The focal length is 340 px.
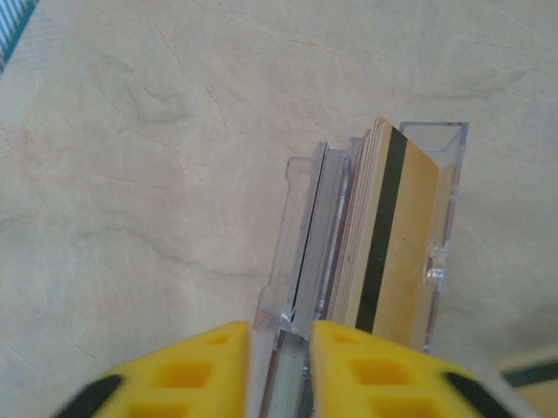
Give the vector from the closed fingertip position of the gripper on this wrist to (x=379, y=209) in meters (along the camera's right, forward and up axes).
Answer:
(0.036, 0.031, 0.035)

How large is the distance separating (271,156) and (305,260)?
123 mm

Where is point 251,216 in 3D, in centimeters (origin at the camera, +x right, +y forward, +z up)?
(-1.8, 26.1, -0.5)

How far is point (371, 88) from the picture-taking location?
238 millimetres

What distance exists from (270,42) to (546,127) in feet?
0.661

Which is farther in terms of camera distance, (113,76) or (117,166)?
(113,76)

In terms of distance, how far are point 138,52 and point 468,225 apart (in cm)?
33.7

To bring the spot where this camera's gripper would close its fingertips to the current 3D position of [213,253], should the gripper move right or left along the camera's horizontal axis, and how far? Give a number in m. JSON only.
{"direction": "left", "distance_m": 0.050}

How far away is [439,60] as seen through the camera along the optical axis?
0.727ft

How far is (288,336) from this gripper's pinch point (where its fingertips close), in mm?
68

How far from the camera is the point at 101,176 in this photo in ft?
1.109

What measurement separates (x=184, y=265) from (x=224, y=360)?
220mm

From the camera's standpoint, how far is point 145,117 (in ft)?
1.068

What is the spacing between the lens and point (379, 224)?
12.4 centimetres

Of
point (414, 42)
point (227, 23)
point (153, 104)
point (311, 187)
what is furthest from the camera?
point (153, 104)

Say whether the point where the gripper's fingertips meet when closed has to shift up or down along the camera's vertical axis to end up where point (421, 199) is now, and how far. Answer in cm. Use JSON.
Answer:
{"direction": "up", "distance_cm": 3.9}

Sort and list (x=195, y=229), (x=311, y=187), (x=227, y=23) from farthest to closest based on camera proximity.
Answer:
(x=227, y=23)
(x=195, y=229)
(x=311, y=187)

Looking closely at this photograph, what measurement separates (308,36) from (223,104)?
0.087 metres

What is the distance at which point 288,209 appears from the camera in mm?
249

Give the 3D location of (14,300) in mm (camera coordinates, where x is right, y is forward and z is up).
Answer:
(-281, 366, -97)

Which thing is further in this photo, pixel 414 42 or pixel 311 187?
pixel 414 42

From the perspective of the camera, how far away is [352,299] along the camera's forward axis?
0.120 meters

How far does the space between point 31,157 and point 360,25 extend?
38.1 centimetres

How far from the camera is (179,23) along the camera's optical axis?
1.072 feet

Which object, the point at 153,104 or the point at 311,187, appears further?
the point at 153,104

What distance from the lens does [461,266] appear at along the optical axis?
19.8 centimetres

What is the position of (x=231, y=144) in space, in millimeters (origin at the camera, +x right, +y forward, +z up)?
(-35, 279, 53)
